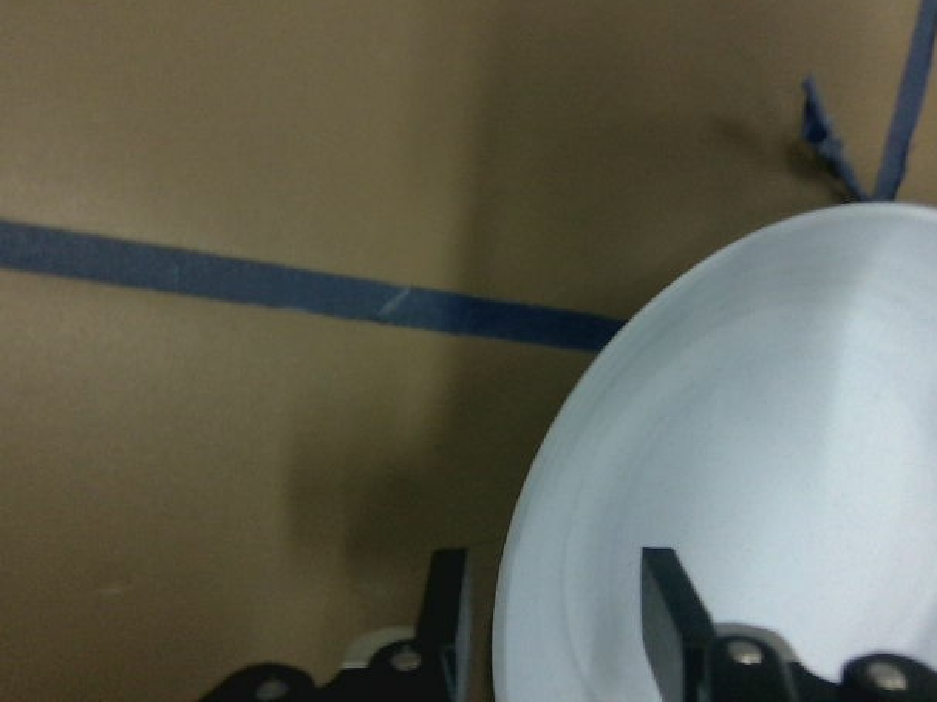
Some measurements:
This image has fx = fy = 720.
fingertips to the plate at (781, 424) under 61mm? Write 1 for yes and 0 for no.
0
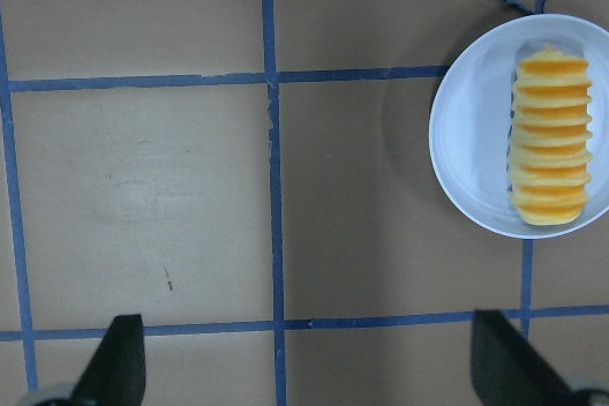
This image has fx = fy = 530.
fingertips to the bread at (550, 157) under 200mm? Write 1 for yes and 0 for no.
0
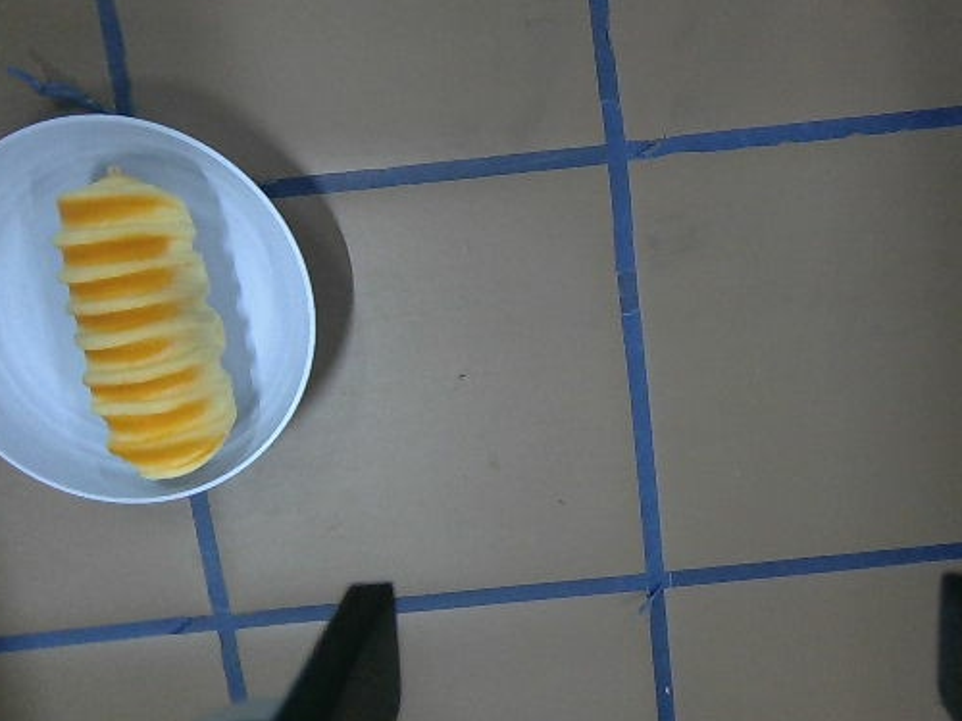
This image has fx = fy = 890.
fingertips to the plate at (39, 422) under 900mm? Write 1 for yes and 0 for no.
1
